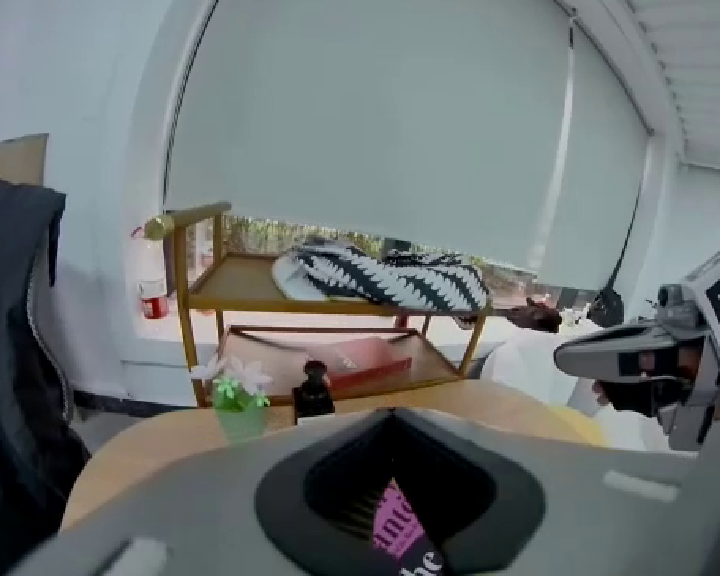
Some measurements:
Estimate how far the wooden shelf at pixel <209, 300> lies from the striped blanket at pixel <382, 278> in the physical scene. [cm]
28.4 cm

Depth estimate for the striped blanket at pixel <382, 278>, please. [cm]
40.7 cm

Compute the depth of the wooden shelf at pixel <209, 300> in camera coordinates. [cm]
34.5 cm

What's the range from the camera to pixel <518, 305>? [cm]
134.7 cm

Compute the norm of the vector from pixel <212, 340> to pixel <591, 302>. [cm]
297.1 cm

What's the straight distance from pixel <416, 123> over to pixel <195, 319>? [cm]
105.7 cm

